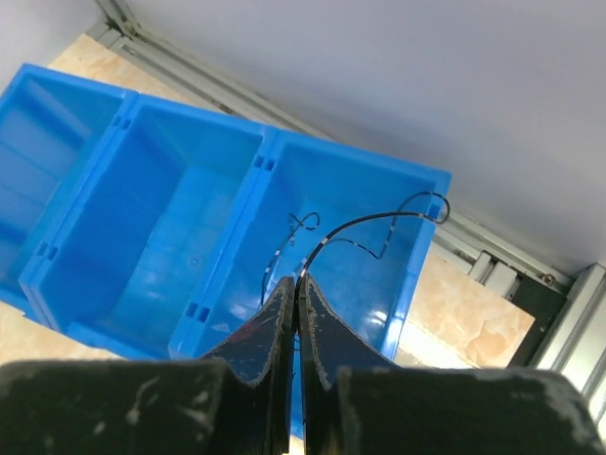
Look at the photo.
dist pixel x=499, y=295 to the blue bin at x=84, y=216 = 0.406 m
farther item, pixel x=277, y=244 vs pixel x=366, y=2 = pixel x=277, y=244
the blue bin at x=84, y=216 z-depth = 0.362 m
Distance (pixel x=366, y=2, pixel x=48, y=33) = 0.510 m
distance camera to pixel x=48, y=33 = 0.578 m
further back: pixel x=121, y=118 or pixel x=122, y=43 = pixel x=122, y=43
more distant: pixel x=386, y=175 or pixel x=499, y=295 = pixel x=499, y=295
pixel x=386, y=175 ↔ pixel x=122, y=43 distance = 0.502 m
